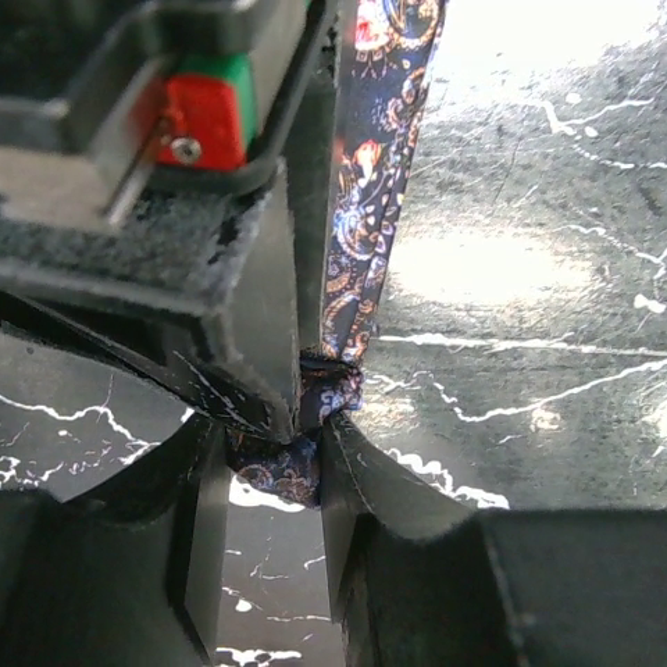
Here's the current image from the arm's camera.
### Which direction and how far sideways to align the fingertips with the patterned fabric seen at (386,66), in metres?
right 0.022 metres

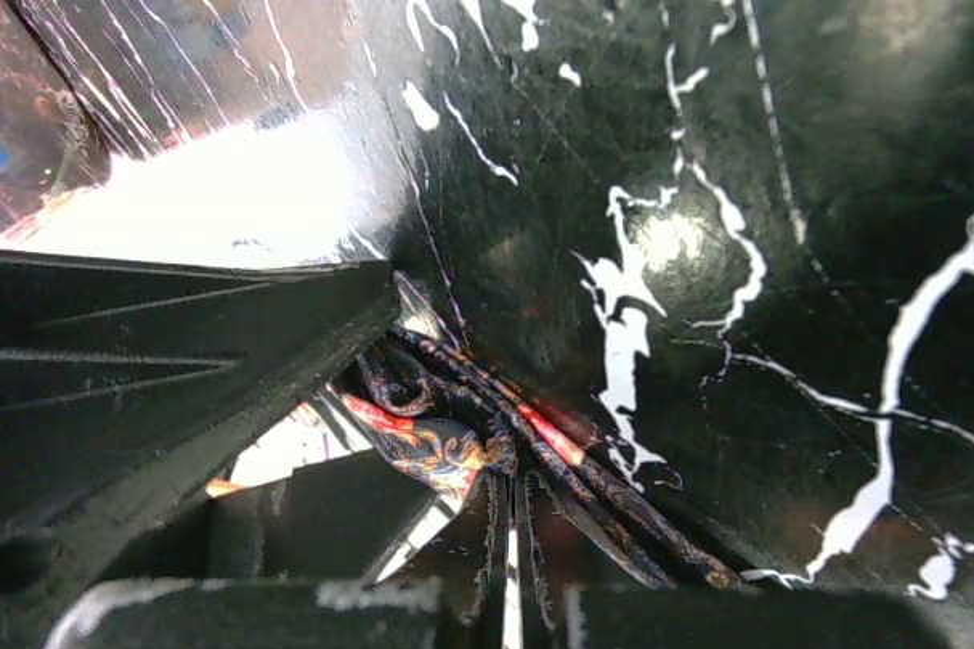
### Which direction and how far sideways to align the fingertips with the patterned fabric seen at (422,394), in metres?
left 0.020 metres

